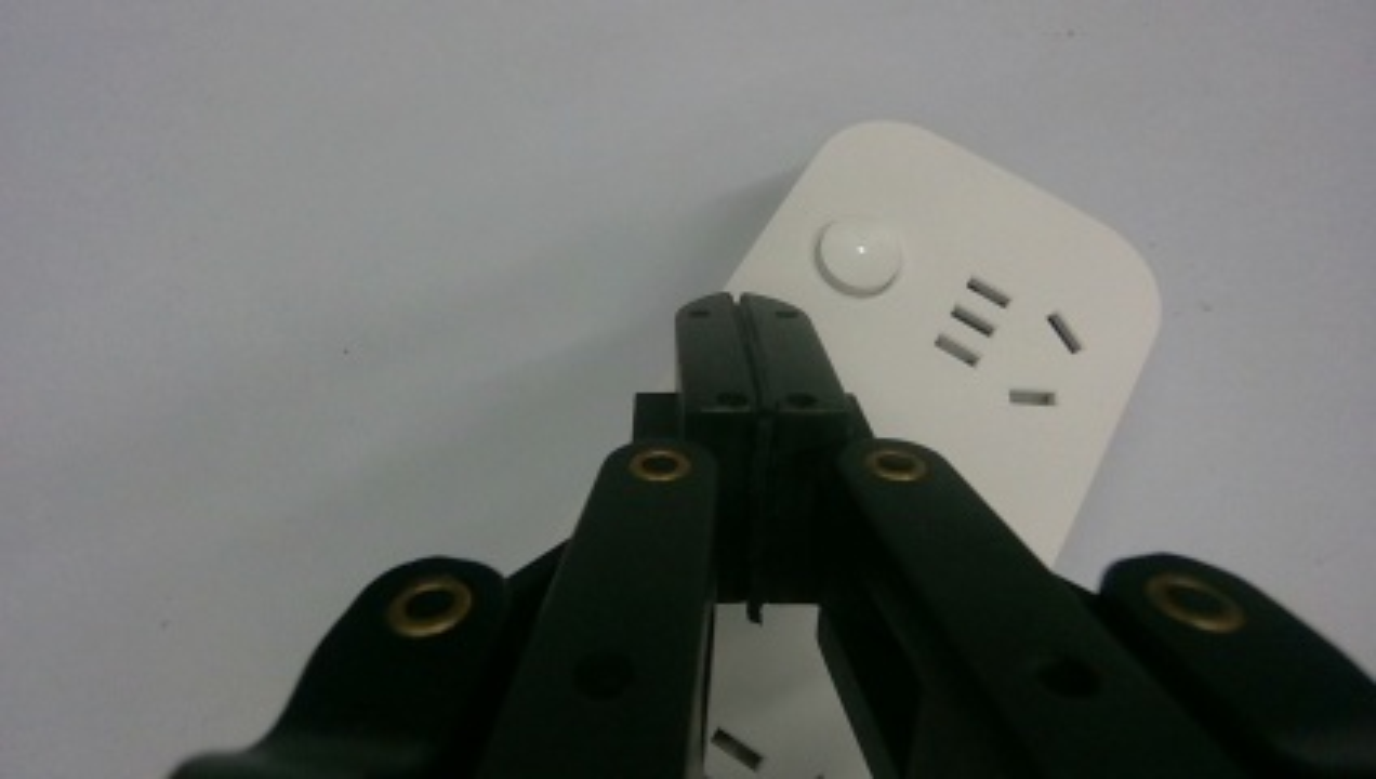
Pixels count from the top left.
I'm about to grab the round button at (x=861, y=254). How wide is it (millimeters)? Answer: ~15 millimetres
